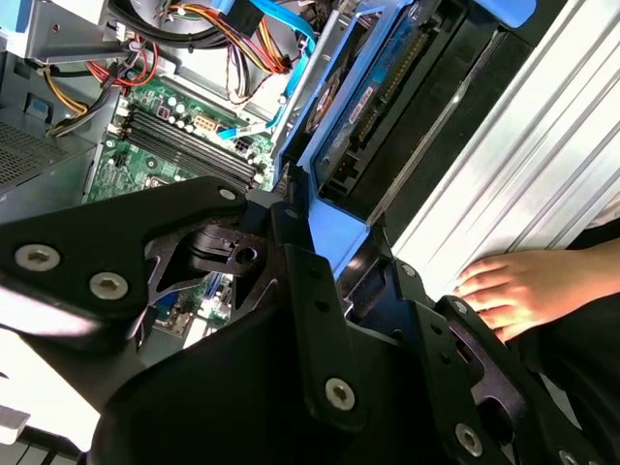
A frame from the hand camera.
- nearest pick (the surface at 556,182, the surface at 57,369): The surface at 57,369
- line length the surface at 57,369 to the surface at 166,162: 36 cm
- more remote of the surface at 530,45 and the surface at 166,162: The surface at 166,162
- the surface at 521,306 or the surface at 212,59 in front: The surface at 212,59
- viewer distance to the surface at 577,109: 39 cm
